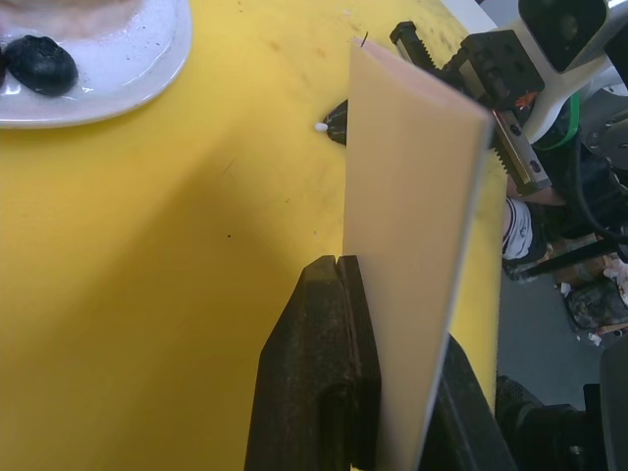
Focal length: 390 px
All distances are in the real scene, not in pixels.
Input: The point at <31, 331> and the point at <182, 209>: distance?
Output: approx. 5.0 cm
Input: Is it more than 8 cm from the camera to the point at <136, 149>?
Output: yes
Input: Is distance camera to the point at <171, 171> smaller than 27 cm?
Output: yes
Input: What is the depth value of the point at <31, 331>?
Output: approx. 8.5 cm
